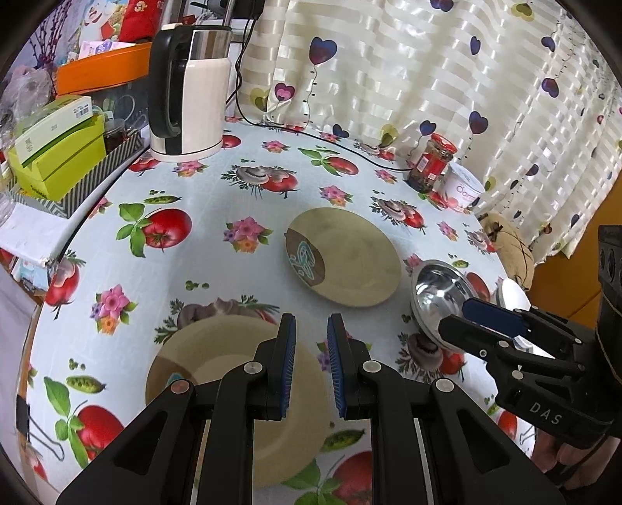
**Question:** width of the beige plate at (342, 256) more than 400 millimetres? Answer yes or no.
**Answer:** no

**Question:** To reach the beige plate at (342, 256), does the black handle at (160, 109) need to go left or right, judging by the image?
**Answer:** right

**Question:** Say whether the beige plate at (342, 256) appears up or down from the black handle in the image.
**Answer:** down

